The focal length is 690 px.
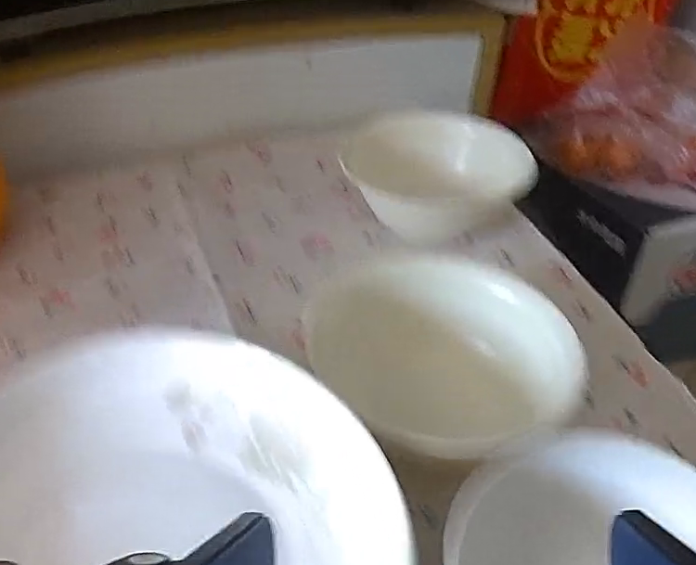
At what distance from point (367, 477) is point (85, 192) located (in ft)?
1.000

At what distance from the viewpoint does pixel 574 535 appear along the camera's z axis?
0.833ft

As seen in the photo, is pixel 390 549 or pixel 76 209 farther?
pixel 76 209

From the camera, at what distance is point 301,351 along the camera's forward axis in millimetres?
331

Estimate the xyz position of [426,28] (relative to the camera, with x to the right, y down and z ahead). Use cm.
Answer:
(5.7, -20.1, 51.8)

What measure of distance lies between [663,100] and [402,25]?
0.258 metres

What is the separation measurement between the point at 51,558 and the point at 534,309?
0.227m

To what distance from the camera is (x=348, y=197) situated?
0.448 meters

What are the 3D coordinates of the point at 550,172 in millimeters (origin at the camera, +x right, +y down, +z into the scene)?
(205, -117, 686)

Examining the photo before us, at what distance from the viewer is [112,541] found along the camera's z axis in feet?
0.753

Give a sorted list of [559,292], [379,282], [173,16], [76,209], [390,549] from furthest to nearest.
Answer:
[173,16]
[76,209]
[559,292]
[379,282]
[390,549]

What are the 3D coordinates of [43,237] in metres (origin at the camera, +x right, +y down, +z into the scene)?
(-0.188, -0.031, 0.397)

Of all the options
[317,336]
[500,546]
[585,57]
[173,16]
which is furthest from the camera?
[585,57]

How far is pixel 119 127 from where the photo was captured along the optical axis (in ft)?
1.531

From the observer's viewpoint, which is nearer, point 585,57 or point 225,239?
point 225,239

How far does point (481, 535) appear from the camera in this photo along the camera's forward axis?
0.236m

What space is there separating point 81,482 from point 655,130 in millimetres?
582

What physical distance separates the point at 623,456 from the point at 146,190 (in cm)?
33.6

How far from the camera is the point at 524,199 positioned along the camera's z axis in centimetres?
73.6

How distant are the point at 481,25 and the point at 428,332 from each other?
1.055ft

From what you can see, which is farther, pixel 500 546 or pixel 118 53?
pixel 118 53

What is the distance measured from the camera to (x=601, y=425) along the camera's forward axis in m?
0.300

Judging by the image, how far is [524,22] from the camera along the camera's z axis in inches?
25.99
